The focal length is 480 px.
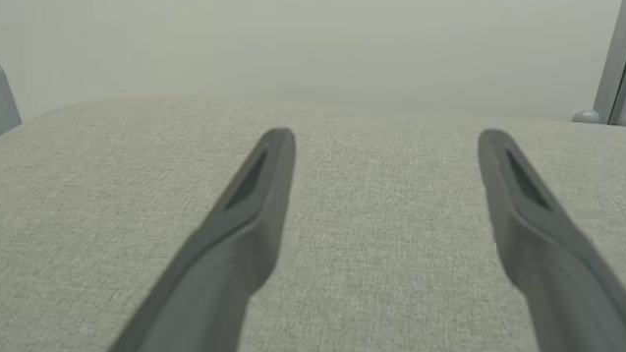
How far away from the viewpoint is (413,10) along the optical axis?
0.653 meters

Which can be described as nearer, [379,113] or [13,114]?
[379,113]

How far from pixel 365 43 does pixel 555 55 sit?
281mm

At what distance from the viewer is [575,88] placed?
653 mm

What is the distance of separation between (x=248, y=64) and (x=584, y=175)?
1.879ft

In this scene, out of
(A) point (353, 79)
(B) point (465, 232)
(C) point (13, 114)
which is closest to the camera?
(B) point (465, 232)

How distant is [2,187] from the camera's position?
368 millimetres

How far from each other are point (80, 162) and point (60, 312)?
0.500ft

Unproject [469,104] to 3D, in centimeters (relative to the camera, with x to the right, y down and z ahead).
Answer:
(24.1, -10.8, 71.4)

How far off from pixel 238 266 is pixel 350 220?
22.4cm

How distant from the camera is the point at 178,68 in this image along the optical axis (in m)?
0.817

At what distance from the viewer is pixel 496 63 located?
26.14 inches

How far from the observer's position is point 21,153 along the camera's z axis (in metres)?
0.411

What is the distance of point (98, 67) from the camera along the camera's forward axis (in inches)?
33.75

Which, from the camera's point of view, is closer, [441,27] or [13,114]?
[441,27]

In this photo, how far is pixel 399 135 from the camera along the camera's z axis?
38.7cm

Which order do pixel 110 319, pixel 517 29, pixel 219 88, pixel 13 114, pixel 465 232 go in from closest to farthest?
1. pixel 110 319
2. pixel 465 232
3. pixel 517 29
4. pixel 219 88
5. pixel 13 114

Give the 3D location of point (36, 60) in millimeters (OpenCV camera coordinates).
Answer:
(-465, -200, 884)

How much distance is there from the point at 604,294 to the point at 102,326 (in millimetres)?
241

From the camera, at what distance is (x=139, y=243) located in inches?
11.83

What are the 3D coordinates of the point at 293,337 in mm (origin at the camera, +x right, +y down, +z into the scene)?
(-8, 74, 238)

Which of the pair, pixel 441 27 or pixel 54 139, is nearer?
pixel 54 139

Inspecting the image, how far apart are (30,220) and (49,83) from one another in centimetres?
67.1
